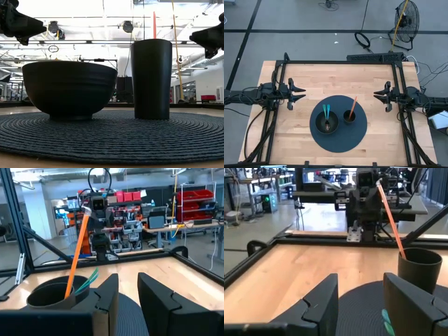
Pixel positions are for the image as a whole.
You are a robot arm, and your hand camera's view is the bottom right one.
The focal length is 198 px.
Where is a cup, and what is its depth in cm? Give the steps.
Position in the image: (419, 267)
Opposite edges: (398, 261), (438, 274)
Size in pixels = √((438 - 398)² + (274 - 261)²) = 42 px
True size ≈ 7.0 cm
Distance from the camera = focal length · true size / size in pixels = 198 · 7.0 / 42 = 33.0 cm
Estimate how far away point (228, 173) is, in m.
4.257
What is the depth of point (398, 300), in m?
0.085
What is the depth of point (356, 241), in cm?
75.8
